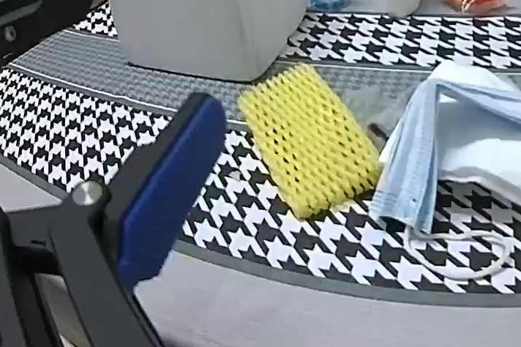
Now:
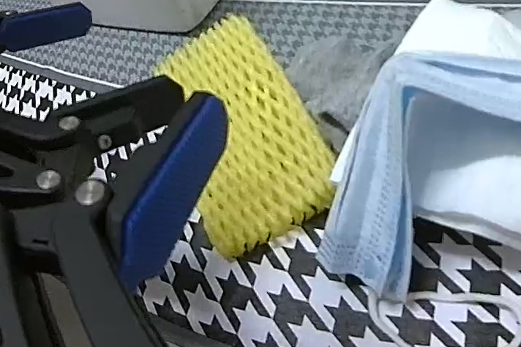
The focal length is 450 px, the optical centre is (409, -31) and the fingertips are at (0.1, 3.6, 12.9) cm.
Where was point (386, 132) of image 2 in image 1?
[423, 117]
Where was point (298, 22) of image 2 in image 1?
[340, 79]
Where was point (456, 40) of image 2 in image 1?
[461, 84]
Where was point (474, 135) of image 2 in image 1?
[476, 126]
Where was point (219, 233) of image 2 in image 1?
[296, 197]
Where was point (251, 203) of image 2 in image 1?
[319, 178]
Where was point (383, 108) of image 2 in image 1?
[421, 104]
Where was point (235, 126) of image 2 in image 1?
[305, 131]
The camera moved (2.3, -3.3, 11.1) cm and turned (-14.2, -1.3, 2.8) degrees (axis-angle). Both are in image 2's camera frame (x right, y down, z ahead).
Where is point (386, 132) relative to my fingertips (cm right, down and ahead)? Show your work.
Same point in image 1: (423, 117)
Lens distortion: small
Corrected for the turn = (423, 117) rotated by (14.2, 1.3, -2.8) degrees = (437, 0)
Disparity in y = 0 - 132 = -132 px
Pixels from centre = 0 - (-31) = 31 px
Depth = (focal length * move down - pixels from centre * move ahead) / disparity = (450 * (-3.3) - 31 * 11.1) / (-132) = (-1485 - 344.1) / (-132) = -1829.1 / (-132) = 13.9 cm
Right of the camera ≈ -0.7 cm
Down from the camera ≈ 5.3 cm
From the fingertips = (right, down, depth) - fingertips = (-0.7, 5.3, 13.9) - (0.1, 3.6, 12.9) = (-0.8, 1.7, 1.0) cm
If I closed now, would that point be between the fingertips? maybe
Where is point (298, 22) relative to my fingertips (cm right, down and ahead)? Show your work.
Same point in image 1: (340, 79)
Lens distortion: small
Corrected for the turn = (340, 79) rotated by (14.2, 1.3, -2.8) degrees = (355, -32)
Disparity in x = 355 - 298 = 57 px
Pixels from centre = 355 - 409 = -54 px
Depth = (focal length * move right - pixels from centre * move ahead) / disparity = (450 * 2.3 - (-54) * 11.1) / 57 = (1035 - (-599.4)) / 57 = 1634.4 / 57 = 28.7 cm
Right of the camera = (x - centre x) * depth / focal length = (298 - 409) * 28.7 / 450 = -7.1 cm
Down from the camera = (y - centre y) * depth / focal length = (22 - (-31)) * 28.7 / 450 = 3.4 cm
From the fingertips = (right, down, depth) - fingertips = (-7.1, 3.4, 28.7) - (0.1, 3.6, 12.9) = (-7.2, -0.2, 15.8) cm
If I closed now, would that point be between the fingertips? no
